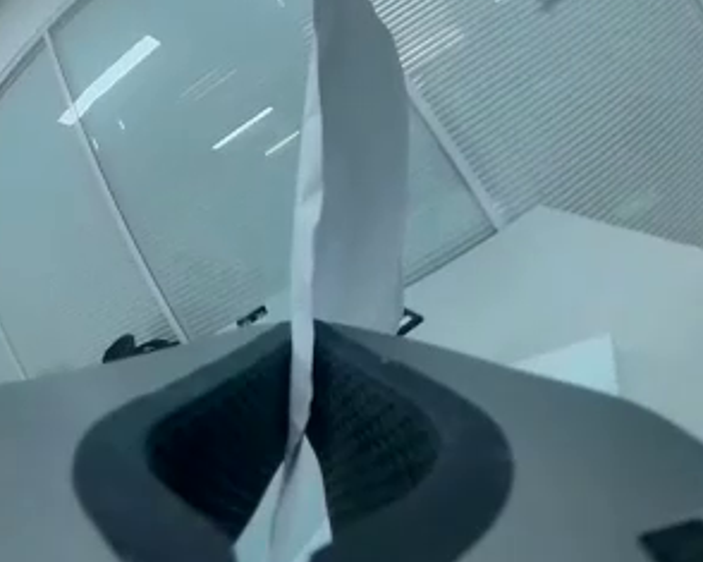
Operator: Depth of the point at (543, 56) from the viewer?
Robot: 89.1 centimetres.
Operator: Between the point at (543, 56) and the point at (632, 123), what's the distance?
Robot: 35.6 centimetres.
Operator: the point at (53, 156) further from lens than the point at (469, 104)
True or false?
Robot: True.
